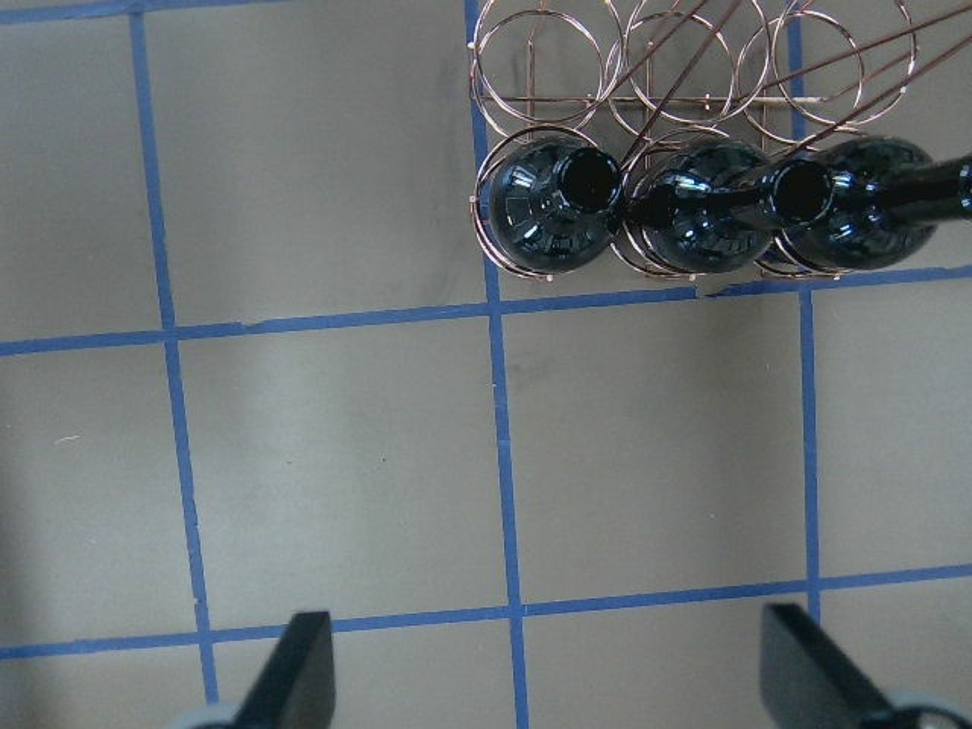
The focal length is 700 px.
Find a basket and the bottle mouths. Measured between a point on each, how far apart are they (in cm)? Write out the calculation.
Basket: pixel (532, 63), depth ≈ 51.1 cm
Bottle mouths: pixel (585, 181), depth ≈ 32.8 cm
Difference in the image plane ≈ 13.4 cm
Depth difference = 51.1 − 32.8 = 18.3 cm
Total distance = √(difference in the image plane² + depth difference²) = √(13.4² + 18.3²) = 22.7 cm
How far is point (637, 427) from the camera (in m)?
0.54
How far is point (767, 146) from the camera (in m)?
0.52
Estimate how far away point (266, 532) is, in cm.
54.2
